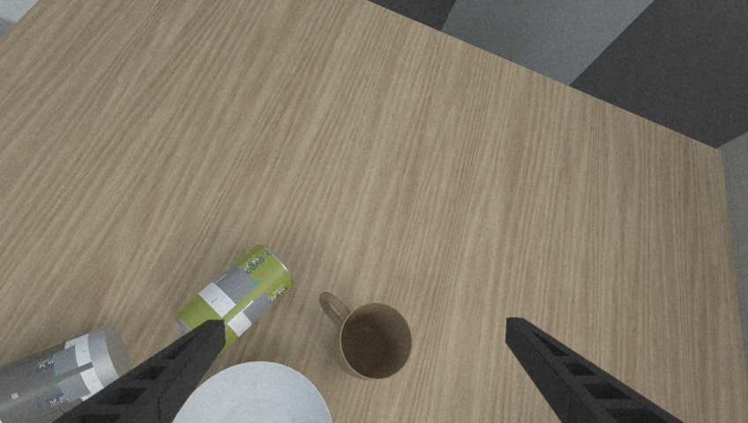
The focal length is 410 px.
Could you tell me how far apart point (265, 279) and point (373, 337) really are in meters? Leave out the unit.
0.16
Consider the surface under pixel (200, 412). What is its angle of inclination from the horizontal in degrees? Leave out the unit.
42
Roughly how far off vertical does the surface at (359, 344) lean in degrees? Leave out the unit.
90
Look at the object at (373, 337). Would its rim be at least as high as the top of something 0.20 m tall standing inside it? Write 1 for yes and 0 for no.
0
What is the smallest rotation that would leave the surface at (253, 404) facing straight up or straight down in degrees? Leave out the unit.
1
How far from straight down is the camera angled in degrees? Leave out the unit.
27
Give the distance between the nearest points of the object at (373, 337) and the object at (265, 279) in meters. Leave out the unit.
0.03
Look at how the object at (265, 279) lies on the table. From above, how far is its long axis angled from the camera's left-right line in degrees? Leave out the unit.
48
